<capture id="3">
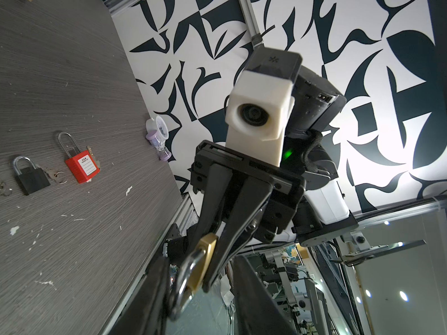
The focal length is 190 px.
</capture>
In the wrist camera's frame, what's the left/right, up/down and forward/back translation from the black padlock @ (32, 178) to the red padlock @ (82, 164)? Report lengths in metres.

right: 0.024 metres, up: 0.017 metres and forward: 0.074 metres

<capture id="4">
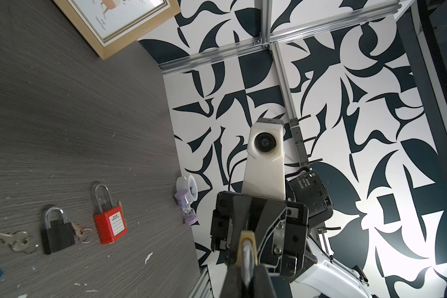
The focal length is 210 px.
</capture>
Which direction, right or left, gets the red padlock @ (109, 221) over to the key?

left

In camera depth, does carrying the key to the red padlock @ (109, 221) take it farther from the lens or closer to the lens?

farther

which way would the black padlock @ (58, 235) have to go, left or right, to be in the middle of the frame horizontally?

right

